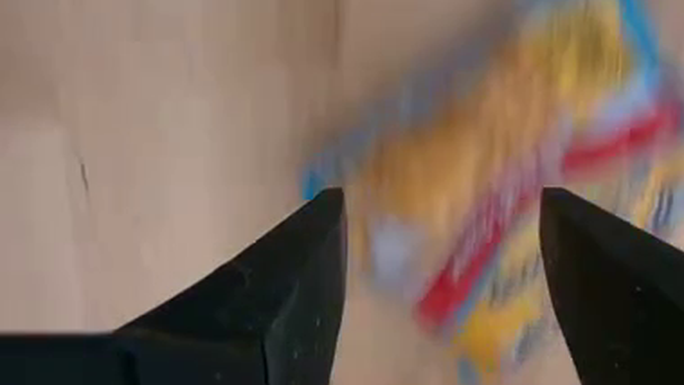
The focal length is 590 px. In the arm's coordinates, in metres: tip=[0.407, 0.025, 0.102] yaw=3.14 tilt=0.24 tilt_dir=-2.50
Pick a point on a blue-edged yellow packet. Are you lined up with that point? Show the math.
Blue-edged yellow packet: pixel (544, 161)
Where the gripper would land: (371, 100)
Error right in the picture ≈ 0.069 m
Error up in the picture ≈ -0.027 m
Picture right, in the arm's axes = (cos(yaw), sin(yaw)) = (cos(3.14), sin(3.14)) = (-1.000, 0.002)
Picture up, in the arm's axes = (-sin(yaw), cos(yaw)) = (-0.002, -1.000)
Move = error right × picture right + error up × picture up = 0.069 × (-1.000, 0.002) + (-0.027) × (-0.002, -1.000) = (-0.069, 0.027) m
Goal = tip + move = (0.407, 0.025) + (-0.069, 0.027) = (0.338, 0.052) m
Length of the move = √((-0.069)² + 0.027²) = 0.074 m
Lined up (within 0.02 m)? 0.074 ≥ 0.02, so no
